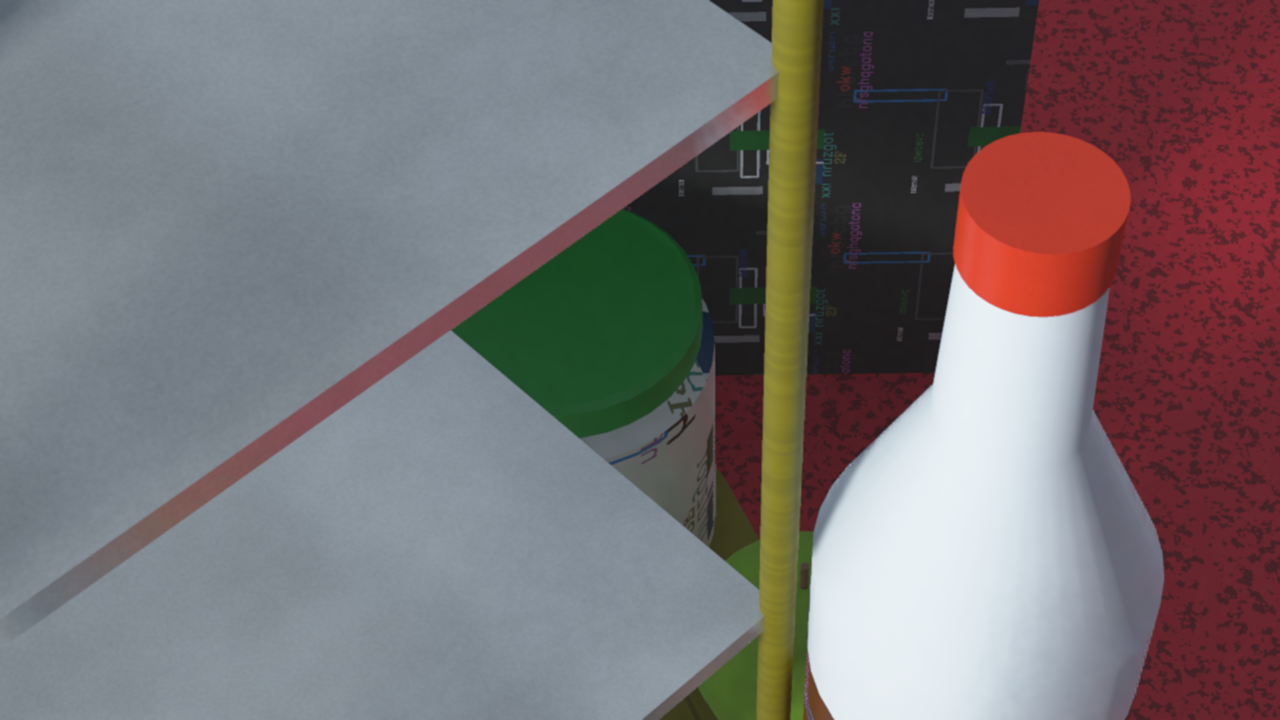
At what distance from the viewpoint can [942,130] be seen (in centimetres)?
67.4

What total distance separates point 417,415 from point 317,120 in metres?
0.179

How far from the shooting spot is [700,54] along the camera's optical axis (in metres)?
0.377

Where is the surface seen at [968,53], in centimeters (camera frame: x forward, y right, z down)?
(64.9, 9.4, -8.8)

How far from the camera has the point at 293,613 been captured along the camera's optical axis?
506 millimetres

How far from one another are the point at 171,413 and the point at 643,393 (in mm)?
299

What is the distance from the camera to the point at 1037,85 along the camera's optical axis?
2.787 feet

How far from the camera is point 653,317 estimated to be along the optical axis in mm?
636

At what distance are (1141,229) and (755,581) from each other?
242 mm

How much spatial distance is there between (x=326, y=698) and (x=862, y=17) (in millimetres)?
260

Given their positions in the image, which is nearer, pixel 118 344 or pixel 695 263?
pixel 118 344

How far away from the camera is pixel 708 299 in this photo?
2.408 ft

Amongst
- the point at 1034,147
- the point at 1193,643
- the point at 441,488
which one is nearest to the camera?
the point at 1034,147

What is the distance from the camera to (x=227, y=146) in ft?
1.202

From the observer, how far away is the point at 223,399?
0.333 metres

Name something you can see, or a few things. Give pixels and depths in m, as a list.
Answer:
- bottle [997,482]: 0.444 m

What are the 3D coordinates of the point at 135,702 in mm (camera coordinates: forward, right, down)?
(493, -110, 75)

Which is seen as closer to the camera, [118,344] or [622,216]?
[118,344]
